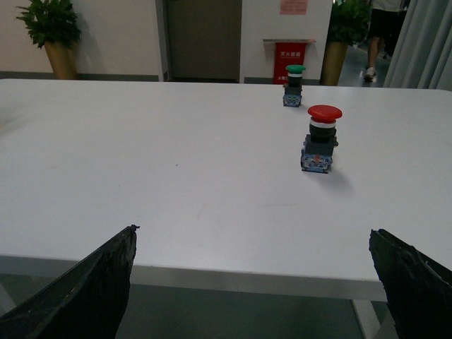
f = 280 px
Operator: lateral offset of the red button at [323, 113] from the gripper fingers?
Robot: Right 10.0 cm.
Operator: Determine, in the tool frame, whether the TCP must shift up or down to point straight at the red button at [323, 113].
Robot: Down.
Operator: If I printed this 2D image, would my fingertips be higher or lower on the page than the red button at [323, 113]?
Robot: Lower.
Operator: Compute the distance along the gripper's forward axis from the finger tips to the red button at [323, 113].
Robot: 22.8 cm.
